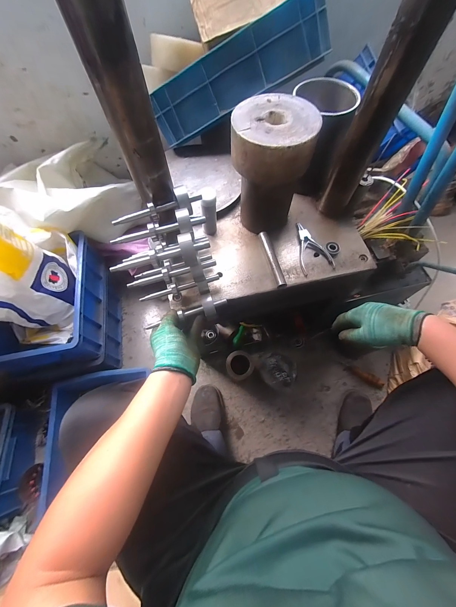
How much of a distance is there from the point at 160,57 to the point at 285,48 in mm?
323

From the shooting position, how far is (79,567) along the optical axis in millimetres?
253

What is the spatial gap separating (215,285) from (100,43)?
370mm

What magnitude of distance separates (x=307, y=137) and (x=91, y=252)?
748mm

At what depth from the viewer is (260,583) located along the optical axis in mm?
236

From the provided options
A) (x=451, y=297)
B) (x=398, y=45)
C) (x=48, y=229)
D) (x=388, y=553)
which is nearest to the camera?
(x=388, y=553)

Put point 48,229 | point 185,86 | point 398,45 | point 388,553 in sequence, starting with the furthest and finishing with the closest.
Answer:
point 48,229 > point 185,86 > point 398,45 > point 388,553

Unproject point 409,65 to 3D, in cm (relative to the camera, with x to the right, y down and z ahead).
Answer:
(25.4, -33.4, 33.7)

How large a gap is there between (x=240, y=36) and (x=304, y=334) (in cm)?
81.7

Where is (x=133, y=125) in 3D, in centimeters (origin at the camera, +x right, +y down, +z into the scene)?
(-12.8, -24.2, 32.7)

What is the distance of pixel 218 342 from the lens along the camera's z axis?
88.8 centimetres

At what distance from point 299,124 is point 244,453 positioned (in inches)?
33.73

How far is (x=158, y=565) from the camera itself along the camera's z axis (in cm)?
34.9

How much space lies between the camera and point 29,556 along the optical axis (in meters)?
0.250

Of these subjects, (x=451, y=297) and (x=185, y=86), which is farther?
(x=451, y=297)

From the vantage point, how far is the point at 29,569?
242 millimetres

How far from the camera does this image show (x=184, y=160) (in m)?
0.649

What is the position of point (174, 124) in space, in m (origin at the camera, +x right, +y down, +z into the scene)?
(-0.136, -0.455, 0.610)

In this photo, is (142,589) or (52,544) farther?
(142,589)

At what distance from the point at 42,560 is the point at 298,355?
2.567 ft

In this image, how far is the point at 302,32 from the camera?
514mm

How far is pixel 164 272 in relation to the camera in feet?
1.401

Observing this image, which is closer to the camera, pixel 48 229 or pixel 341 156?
pixel 341 156
